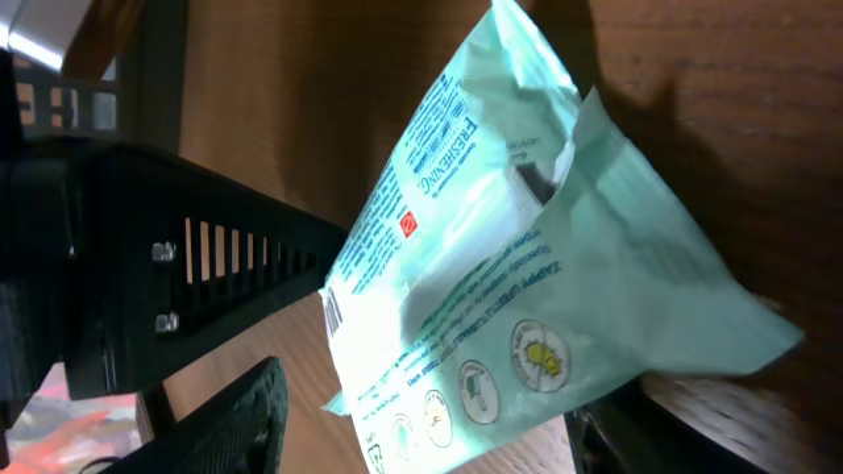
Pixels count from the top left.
### sideways + vertical offset from gripper axis to the packet at pixel (531, 282)
(in cm) Leave out the unit. Positive means left and down.
[-2.1, -3.2]

